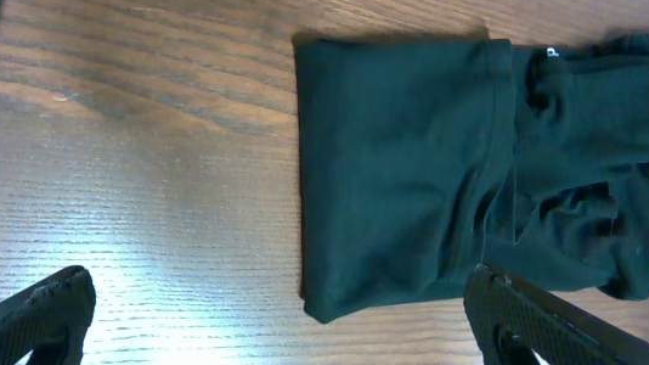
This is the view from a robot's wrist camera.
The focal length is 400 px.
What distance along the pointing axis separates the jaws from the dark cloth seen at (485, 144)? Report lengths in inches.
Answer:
about 8.1 inches
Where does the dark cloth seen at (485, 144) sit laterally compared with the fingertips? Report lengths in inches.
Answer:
right: 6.3 inches
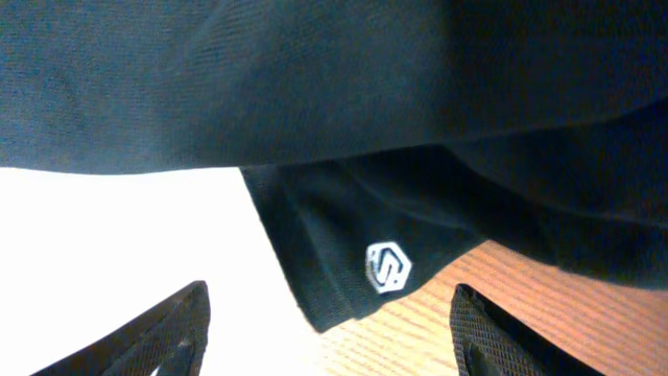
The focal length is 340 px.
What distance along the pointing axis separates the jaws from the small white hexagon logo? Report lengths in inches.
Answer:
about 0.8 inches
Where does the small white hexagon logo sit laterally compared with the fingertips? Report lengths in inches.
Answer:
right: 0.8 inches
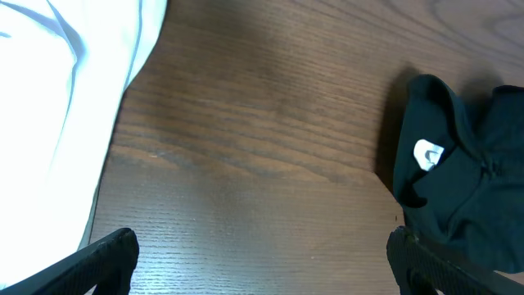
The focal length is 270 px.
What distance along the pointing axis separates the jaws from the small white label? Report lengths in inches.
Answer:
about 8.3 inches
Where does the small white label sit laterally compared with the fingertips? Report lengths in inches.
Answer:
right: 7.7 inches
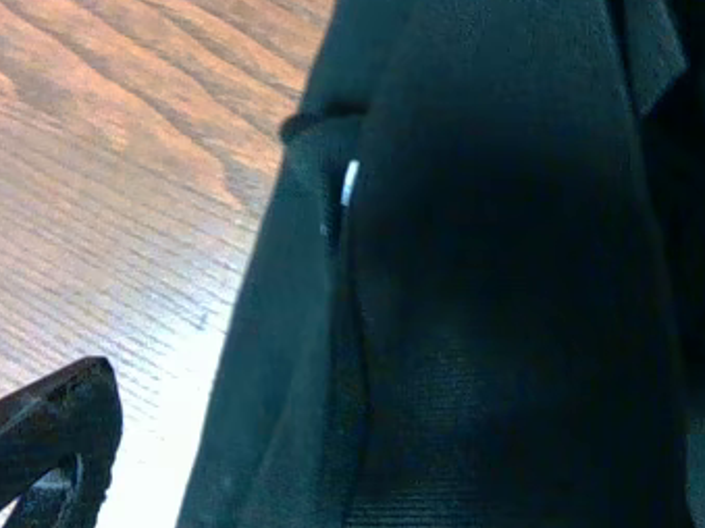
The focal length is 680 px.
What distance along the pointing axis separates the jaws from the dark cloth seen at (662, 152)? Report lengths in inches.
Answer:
about 3.4 inches
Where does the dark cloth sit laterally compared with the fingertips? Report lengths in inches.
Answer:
right: 2.1 inches
